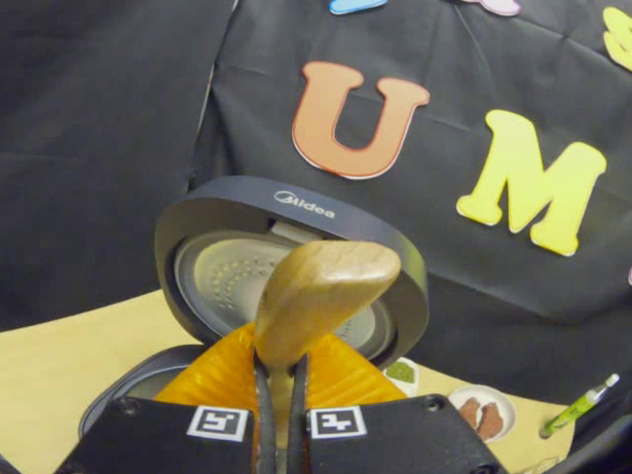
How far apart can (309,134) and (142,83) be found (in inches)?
18.12

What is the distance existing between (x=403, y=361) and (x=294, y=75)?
0.801 metres

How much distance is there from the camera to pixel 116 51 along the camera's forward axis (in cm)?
55.4

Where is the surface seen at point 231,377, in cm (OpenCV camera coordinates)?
(-2.8, 5.7, 9.7)

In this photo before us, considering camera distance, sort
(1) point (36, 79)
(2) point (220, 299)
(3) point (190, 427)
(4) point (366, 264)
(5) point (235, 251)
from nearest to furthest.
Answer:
(3) point (190, 427), (4) point (366, 264), (5) point (235, 251), (2) point (220, 299), (1) point (36, 79)

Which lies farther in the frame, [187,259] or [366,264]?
[187,259]

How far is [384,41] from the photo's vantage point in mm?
615

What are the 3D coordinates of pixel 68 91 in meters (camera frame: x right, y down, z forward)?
(-0.679, -0.440, 0.567)

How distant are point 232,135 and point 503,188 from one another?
0.688m

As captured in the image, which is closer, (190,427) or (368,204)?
(190,427)

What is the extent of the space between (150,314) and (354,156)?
584 mm

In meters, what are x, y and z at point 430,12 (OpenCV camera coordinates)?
(0.323, -0.619, 0.550)

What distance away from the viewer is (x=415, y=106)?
2.128ft

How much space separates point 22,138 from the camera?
54.0 centimetres

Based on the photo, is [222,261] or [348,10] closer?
[222,261]

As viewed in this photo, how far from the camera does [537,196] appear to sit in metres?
0.609

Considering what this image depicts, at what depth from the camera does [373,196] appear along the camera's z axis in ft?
2.387

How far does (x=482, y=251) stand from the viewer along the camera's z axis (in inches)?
26.60

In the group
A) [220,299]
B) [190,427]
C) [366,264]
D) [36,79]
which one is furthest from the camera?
[36,79]

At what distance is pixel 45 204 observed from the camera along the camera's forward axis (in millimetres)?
682

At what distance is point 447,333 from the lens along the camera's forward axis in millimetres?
735

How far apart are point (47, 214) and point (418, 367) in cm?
113.1

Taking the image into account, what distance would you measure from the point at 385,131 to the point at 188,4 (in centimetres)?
63.6
